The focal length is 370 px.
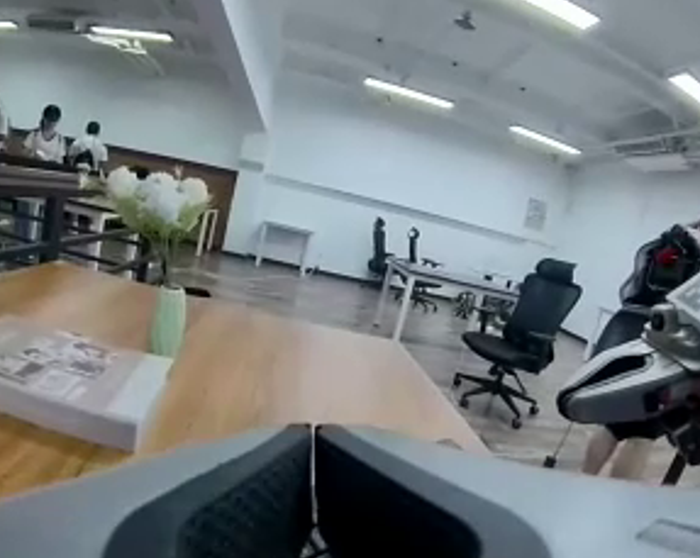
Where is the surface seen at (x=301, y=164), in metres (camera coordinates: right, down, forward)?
(-0.745, -1.791, 5.504)

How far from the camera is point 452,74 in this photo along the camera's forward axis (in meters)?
4.687

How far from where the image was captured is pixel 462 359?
3504 mm

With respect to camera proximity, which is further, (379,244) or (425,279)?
(379,244)

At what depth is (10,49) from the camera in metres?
3.881

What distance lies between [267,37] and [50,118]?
240.2 centimetres

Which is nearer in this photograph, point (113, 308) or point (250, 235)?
point (113, 308)

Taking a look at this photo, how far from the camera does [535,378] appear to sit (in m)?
3.359

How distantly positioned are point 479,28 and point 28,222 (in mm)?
5155

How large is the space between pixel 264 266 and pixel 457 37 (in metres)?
4.132

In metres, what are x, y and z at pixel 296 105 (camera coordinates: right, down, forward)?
(-0.809, -2.719, 5.333)

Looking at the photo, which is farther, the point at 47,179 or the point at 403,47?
the point at 403,47

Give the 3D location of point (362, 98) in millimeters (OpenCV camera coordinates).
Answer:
(233, -2840, 5399)

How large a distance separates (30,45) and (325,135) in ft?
17.108

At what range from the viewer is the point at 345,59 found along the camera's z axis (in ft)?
14.753

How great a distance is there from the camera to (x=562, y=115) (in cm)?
496.9

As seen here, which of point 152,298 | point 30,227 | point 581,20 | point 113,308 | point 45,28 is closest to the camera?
point 113,308

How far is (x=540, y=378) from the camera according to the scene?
3.361m

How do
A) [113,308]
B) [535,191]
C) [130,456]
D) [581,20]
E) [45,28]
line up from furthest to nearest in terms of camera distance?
[535,191]
[45,28]
[581,20]
[113,308]
[130,456]

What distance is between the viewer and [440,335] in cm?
420.2

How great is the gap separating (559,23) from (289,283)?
14.154 ft

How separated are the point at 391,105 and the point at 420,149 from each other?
844 millimetres

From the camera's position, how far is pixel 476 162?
18.841ft
